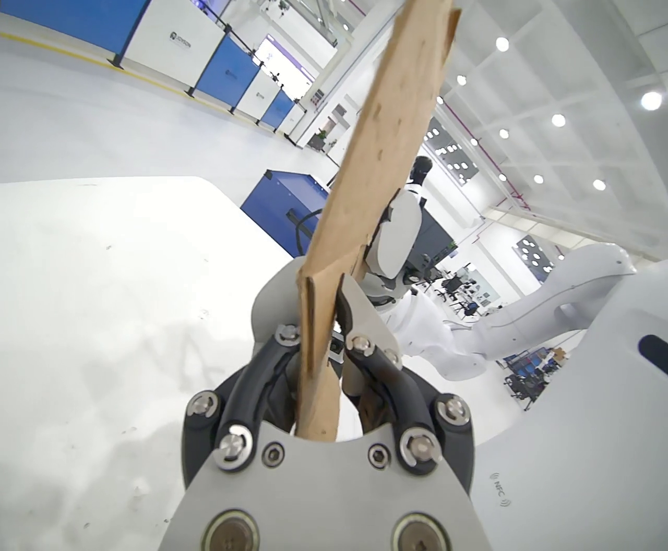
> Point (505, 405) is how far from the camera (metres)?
Maybe 4.34 m.
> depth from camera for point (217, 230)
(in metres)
Close to 0.59 m.
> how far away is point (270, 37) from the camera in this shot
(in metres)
Looks like 4.74 m.
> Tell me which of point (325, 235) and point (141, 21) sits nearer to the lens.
I'd say point (325, 235).
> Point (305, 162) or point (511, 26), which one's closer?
I'd say point (511, 26).
